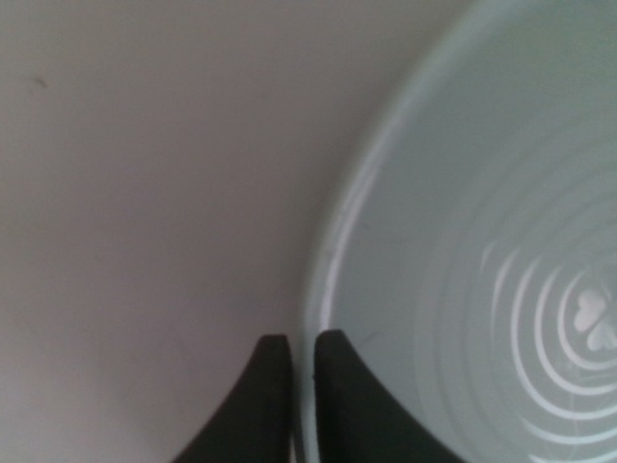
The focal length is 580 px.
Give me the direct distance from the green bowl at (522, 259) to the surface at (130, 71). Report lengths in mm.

99 mm.

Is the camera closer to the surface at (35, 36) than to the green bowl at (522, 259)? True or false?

True.

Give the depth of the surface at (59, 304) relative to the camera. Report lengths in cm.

12.1 cm.

